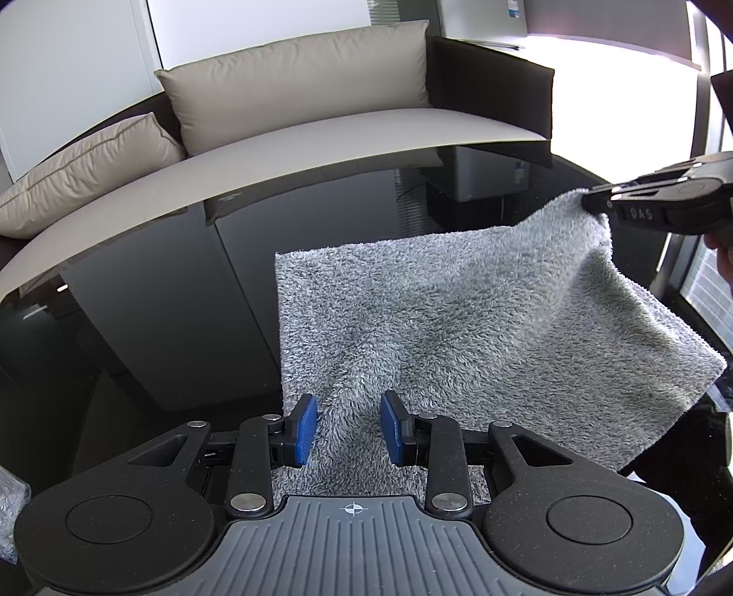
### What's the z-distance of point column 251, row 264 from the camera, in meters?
0.300 meters

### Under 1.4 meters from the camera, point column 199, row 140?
Yes

